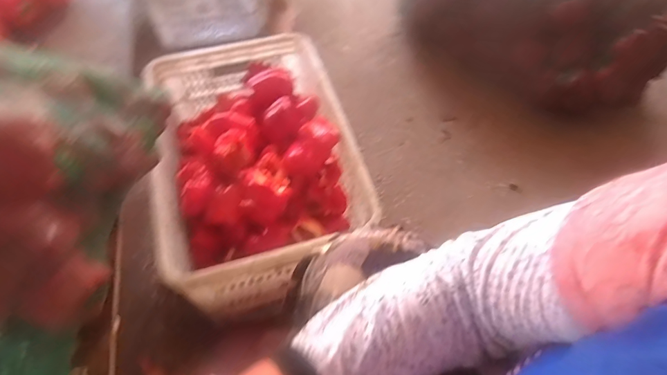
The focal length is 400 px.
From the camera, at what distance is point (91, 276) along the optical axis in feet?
1.531

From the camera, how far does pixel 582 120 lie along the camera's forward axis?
1.127 m

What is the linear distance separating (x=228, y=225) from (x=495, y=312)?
59.3 cm

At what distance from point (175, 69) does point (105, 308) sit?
0.550m

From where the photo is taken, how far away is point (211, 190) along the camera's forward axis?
2.469 ft

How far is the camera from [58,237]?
1.439 ft

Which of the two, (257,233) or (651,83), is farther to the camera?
(651,83)

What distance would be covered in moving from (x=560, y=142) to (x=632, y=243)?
1.124 m

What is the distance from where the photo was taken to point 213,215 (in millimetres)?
776

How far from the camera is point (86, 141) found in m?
0.452

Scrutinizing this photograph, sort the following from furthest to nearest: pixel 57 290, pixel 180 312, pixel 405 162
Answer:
pixel 405 162, pixel 180 312, pixel 57 290

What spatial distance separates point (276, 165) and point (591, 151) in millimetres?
932

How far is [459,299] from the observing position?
1.017 ft

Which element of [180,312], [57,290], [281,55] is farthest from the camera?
[281,55]

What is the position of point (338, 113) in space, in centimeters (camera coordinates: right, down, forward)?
(1.0, -14.5, 77.8)

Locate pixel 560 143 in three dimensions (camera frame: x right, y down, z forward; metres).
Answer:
(0.672, -0.130, 1.180)

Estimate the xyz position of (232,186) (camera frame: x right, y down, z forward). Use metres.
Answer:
(-0.195, -0.002, 0.774)

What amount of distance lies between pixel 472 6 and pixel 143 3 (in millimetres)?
943

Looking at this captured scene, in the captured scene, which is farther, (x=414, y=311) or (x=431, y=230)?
(x=431, y=230)

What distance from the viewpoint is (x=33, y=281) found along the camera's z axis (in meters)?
0.444

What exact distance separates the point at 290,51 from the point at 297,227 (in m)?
0.423

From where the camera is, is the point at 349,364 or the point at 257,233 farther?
the point at 257,233

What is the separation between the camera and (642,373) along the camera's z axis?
0.180 metres
